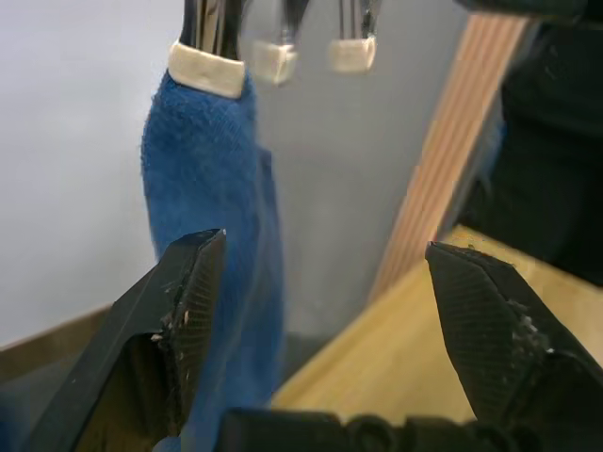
Distance, the clipped blue sock located at 211,188 to the surface at 418,199, in millimeters? Number only. 345
Find the depth of the clipped blue sock located at 211,188. Give it in millimeters. Number only. 118
Along the viewing direction, how far away is the surface at 527,394, in millimeters? Number only. 62
When you look at this photo, can you tell me which of the two, the surface at 220,208 or the surface at 380,427, is positioned farther away from the camera that took it? surface at 220,208
Can you tell if the surface at 418,199 is more than 300 millimetres away from the camera? (yes/no) Yes.
So how far away from us is the surface at 202,349 in this picture, in millimeters? Number only. 77
Compare the depth of the surface at 526,338 and the surface at 374,336. Which is farther? surface at 374,336
